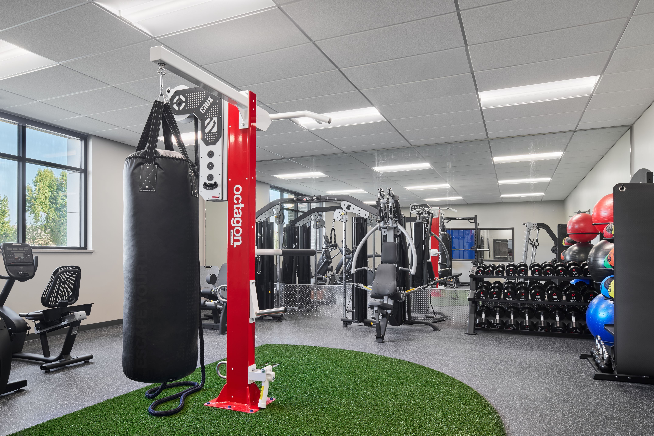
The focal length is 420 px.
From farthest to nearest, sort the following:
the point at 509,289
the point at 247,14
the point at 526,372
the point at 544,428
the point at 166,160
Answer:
the point at 509,289, the point at 526,372, the point at 247,14, the point at 544,428, the point at 166,160

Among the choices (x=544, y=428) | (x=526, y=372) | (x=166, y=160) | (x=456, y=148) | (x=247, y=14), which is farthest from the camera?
(x=456, y=148)

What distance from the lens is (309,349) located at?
4570 mm

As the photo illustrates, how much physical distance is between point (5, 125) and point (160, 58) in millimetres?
4695

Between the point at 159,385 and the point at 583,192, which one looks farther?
the point at 583,192

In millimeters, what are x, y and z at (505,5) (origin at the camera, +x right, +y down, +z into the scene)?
(1279, -1522, 2986)

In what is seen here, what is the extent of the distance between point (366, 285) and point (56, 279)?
3906 mm

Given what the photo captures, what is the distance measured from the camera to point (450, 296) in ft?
21.0

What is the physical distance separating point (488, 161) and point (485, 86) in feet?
9.47

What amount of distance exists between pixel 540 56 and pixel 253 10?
2569mm

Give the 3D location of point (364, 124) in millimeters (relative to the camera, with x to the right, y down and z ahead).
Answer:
(515, -1301, 5789)

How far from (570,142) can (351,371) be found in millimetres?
5009

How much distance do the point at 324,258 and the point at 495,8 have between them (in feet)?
19.4

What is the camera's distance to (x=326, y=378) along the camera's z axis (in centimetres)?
349

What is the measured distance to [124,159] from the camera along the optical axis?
7.15m

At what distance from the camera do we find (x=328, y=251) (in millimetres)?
8273

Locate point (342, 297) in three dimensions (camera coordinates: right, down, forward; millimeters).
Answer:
(258, 1322, 6910)

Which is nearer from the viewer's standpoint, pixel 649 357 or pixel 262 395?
pixel 262 395

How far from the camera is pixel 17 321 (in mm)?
3881

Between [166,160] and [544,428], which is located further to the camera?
[544,428]

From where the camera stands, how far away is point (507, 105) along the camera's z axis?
197 inches

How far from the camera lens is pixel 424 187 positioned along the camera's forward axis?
766 cm

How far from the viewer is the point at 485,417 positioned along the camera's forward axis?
266 cm
